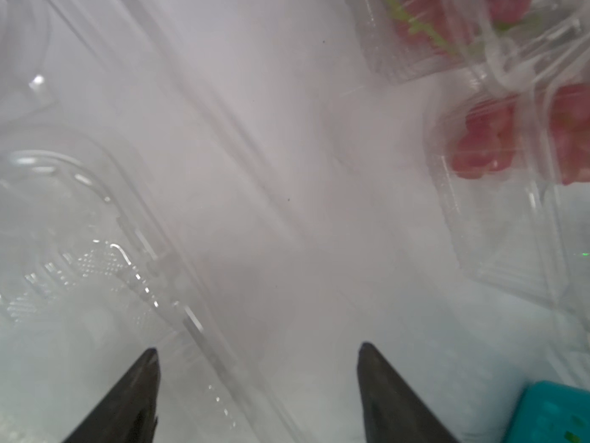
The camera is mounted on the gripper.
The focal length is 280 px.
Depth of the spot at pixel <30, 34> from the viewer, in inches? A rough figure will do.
3 in
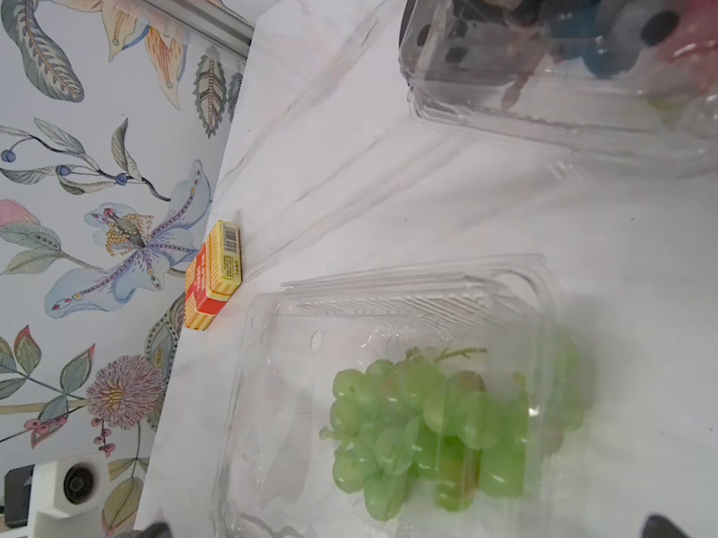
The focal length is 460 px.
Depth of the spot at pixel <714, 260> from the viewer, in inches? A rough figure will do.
5 in
